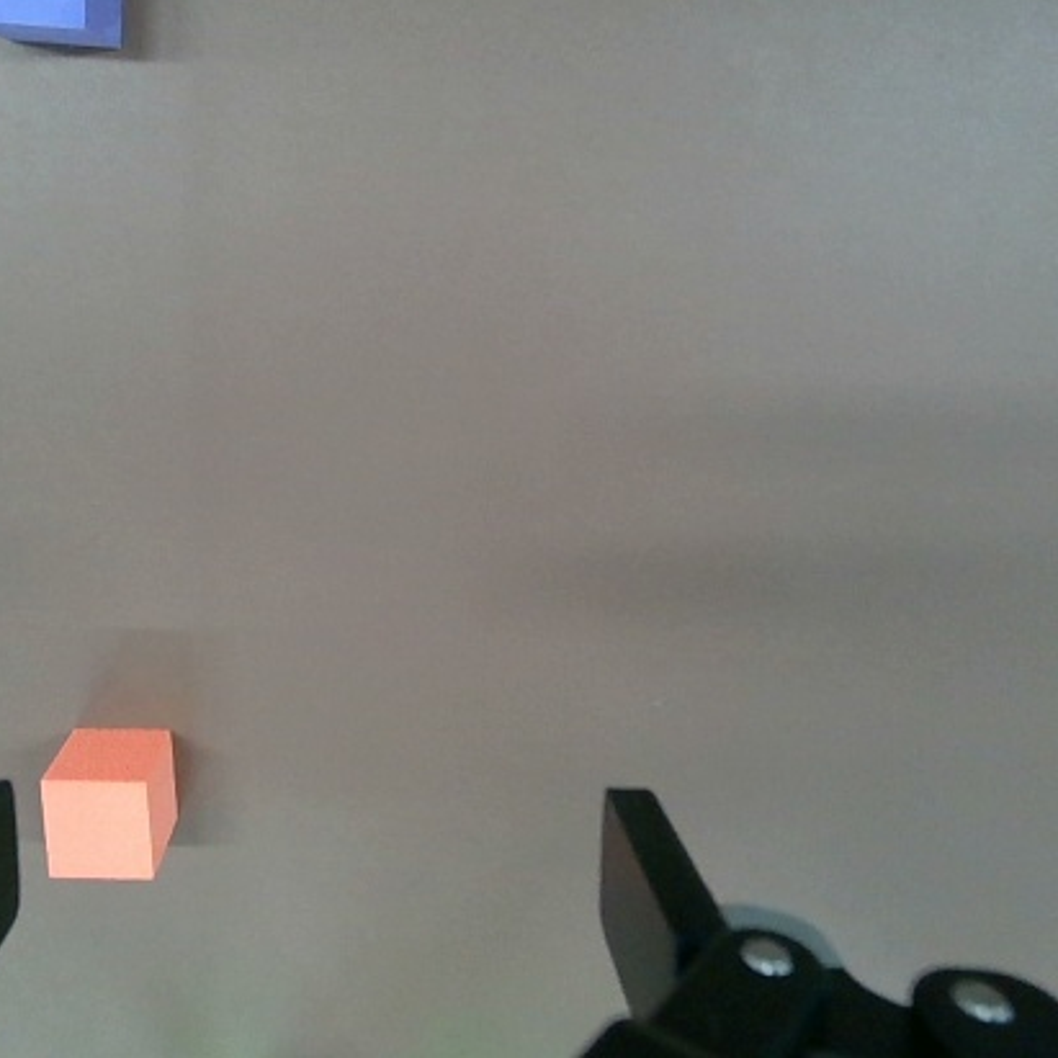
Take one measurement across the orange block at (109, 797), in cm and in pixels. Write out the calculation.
True span: about 8.2 cm
Edge pixels: (109, 729), (109, 876)
Apparent span = 876 - 729 = 147 px
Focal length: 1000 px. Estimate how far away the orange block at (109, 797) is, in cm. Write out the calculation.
Depth = focal length * true span / apparent span = 1000 * 8.2 / 147 = 55.8 cm
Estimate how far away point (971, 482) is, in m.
0.561
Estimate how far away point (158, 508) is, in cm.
57.2
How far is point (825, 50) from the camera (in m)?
0.507
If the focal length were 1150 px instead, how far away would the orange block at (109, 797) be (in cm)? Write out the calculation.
Depth = focal length * true span / apparent span = 1150 * 8.2 / 147 = 64.1 cm
